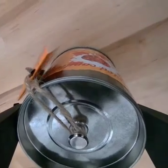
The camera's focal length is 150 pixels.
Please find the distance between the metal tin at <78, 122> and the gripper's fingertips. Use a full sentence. The straight-line distance between the gripper tips and the metal tin at <78, 122> is 0.9 in.
